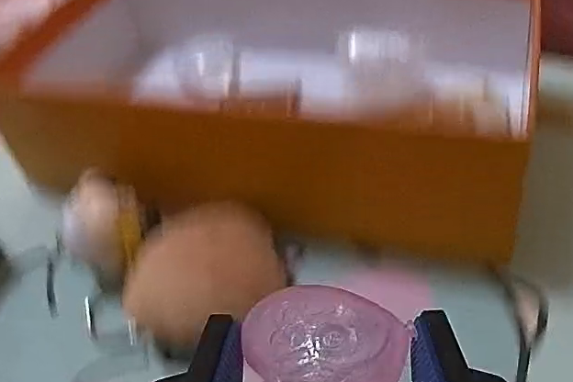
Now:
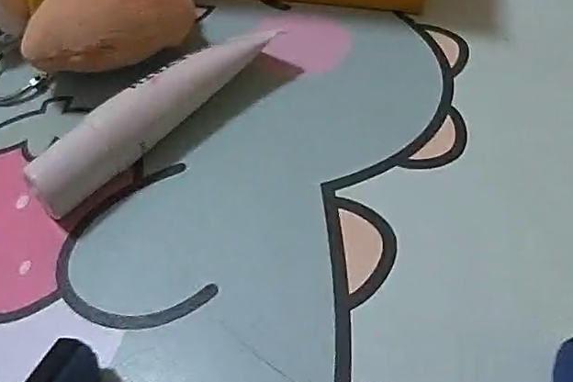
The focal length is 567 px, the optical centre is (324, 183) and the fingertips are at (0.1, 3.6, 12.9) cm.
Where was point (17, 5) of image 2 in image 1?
[115, 252]
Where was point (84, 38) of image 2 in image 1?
[182, 317]
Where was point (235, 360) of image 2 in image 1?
out of view
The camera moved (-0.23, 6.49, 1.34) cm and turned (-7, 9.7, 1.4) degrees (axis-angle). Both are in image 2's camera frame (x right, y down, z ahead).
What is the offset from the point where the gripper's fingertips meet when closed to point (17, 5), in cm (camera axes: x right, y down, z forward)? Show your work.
In image 1: (115, 252)
Lens distortion: too large to triangulate
Depth by eye ≈ 17.1 cm
Right of the camera ≈ -10.8 cm
Down from the camera ≈ -6.3 cm
From the fingertips = (right, down, depth) − fingertips = (-10.8, -6.3, 17.1) − (0.1, 3.6, 12.9) = (-10.9, -9.9, 4.2) cm
Between the fingers? no
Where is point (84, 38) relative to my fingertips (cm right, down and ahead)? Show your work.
In image 1: (182, 317)
Lens distortion: too large to triangulate
Depth by eye ≈ 14.9 cm
Right of the camera ≈ -6.9 cm
Down from the camera ≈ -4.2 cm
From the fingertips = (right, down, depth) − fingertips = (-6.9, -4.2, 14.9) − (0.1, 3.6, 12.9) = (-7.0, -7.8, 2.0) cm
Between the fingers? no
